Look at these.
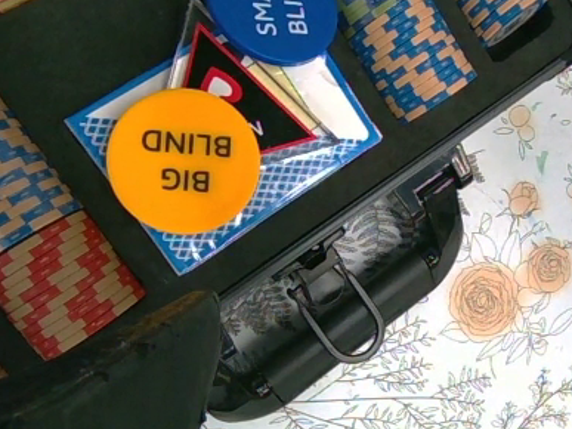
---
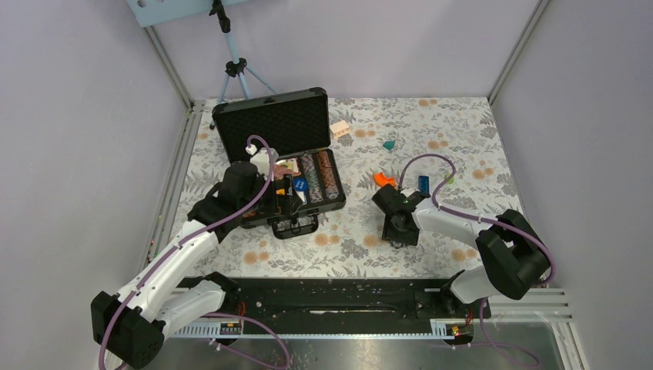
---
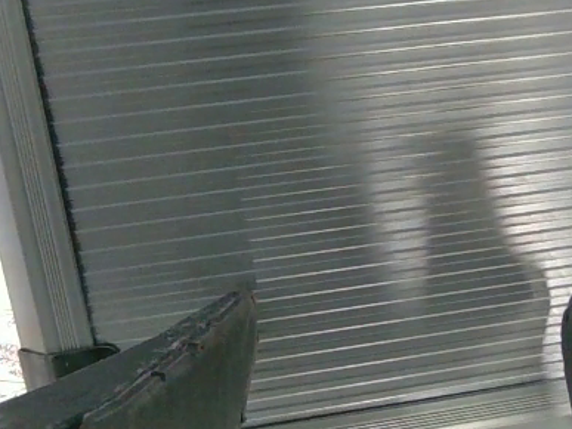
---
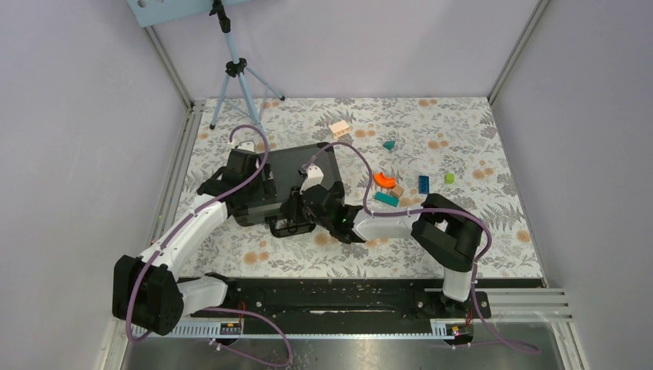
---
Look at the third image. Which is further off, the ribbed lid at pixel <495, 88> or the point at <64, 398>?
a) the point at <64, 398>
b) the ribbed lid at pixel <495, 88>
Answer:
b)
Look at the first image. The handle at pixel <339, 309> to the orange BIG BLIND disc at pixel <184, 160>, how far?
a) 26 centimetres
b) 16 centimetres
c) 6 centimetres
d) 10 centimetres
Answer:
d)
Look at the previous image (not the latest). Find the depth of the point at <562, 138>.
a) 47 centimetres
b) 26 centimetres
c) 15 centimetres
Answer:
c)
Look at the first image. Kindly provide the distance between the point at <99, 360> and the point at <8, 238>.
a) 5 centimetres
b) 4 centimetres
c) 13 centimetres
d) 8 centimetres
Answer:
c)
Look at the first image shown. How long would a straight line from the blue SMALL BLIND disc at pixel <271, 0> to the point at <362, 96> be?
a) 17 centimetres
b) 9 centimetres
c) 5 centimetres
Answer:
c)
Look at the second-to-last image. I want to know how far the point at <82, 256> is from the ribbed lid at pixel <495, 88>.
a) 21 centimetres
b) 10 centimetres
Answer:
b)
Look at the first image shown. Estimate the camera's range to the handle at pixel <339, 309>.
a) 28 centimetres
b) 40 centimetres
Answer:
a)
